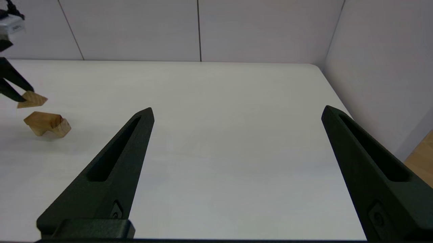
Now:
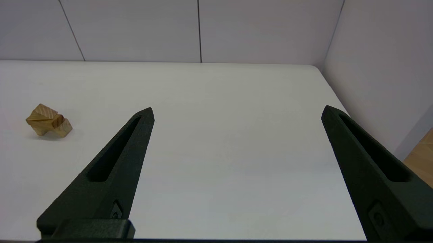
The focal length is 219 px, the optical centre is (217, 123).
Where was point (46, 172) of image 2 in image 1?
[44, 173]
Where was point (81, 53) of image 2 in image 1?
[80, 52]
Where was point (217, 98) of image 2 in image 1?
[217, 97]
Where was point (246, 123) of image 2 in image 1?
[246, 123]
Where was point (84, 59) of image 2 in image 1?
[83, 58]
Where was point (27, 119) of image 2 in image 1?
[25, 119]
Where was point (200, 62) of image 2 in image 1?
[200, 61]
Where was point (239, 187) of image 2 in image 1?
[239, 187]
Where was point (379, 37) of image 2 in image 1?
[380, 36]
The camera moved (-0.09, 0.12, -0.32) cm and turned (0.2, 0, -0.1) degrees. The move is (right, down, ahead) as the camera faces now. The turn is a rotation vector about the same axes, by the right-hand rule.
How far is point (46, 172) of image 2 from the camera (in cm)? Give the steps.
In image 1: (44, 173)
Lens distortion: small
Corrected for the turn = (44, 173) rotated by (-0.2, 0, 0.1) degrees = (44, 174)
Shift in x = 44 − 46 = -2 px, too small to triangulate
Depth ≈ 36.3 cm
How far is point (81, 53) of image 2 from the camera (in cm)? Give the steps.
In image 1: (80, 52)
Lens distortion: small
Corrected for the turn = (80, 52) rotated by (-0.2, 0, 0.1) degrees = (80, 53)
Shift in x = 80 − 81 = -1 px, too small to triangulate
Depth ≈ 65.5 cm
